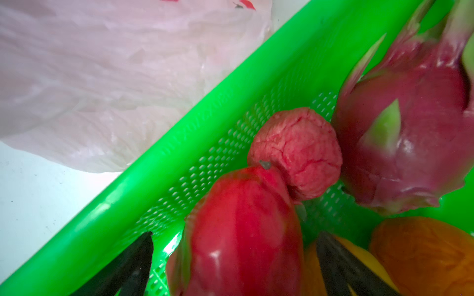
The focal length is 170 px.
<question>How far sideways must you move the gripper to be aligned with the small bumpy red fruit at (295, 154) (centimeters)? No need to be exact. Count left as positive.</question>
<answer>-4</answer>
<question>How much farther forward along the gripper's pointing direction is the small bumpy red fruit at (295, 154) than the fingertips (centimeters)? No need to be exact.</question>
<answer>3</answer>
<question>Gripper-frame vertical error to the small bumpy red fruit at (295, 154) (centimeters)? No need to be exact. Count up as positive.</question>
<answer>3</answer>
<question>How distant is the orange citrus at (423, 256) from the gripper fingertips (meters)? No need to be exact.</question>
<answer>0.14</answer>
